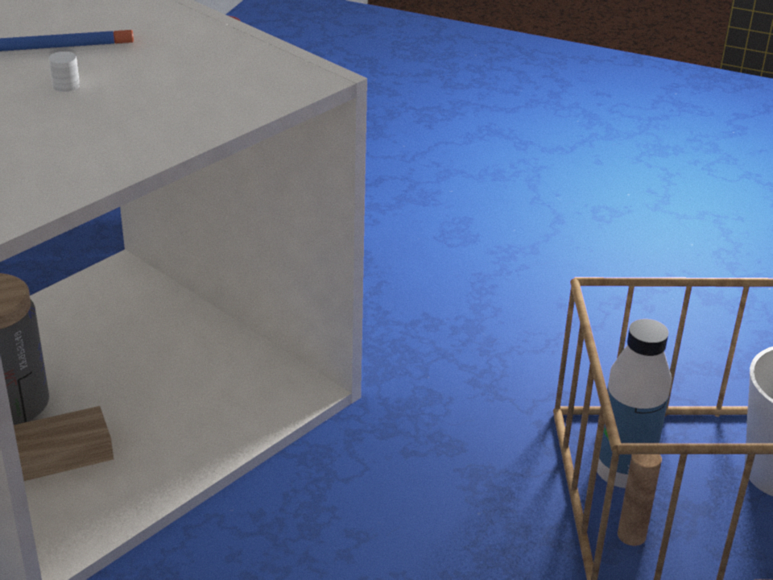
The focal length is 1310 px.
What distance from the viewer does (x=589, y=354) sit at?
97.1 centimetres

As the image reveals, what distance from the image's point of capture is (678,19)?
11.682ft

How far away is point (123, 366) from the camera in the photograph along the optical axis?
1152mm

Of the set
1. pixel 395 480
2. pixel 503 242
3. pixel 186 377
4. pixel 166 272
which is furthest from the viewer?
pixel 503 242

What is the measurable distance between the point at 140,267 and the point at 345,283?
29.3 cm

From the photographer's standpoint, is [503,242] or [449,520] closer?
[449,520]

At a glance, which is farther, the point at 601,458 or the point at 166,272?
the point at 166,272

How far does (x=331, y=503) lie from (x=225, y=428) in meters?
0.118

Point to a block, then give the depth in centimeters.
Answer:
(63, 443), 103.5 centimeters

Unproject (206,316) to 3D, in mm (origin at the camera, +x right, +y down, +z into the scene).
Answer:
(-167, 25, 1214)

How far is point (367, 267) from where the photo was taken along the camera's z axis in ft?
4.290

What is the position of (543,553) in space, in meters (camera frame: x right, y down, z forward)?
(0.120, 0.201, 1.000)

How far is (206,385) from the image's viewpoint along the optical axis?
1.134 m

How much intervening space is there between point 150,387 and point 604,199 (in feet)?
1.844

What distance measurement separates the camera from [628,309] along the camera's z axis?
1.065 meters

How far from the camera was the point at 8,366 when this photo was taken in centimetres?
104.1

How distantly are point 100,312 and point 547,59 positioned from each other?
0.758m

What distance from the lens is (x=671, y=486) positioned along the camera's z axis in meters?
1.063
